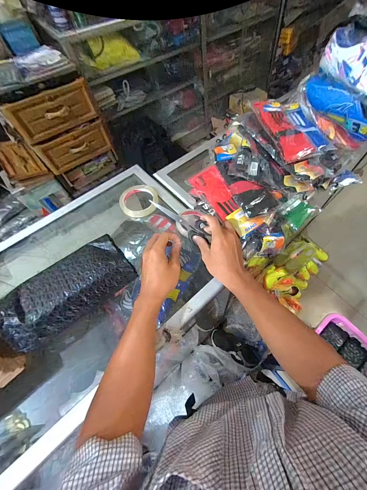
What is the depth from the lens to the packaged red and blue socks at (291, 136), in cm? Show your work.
Edge pixels: (267, 100), (304, 160)
Actual size across the line of sight ≈ 19.4 cm
Size in pixels = √((304 - 267)² + (160 - 100)²) = 70 px
Focal length ≈ 210 px
Distance from the camera = focal length · actual size / size in pixels = 210 · 19.4 / 70 = 58.2 cm
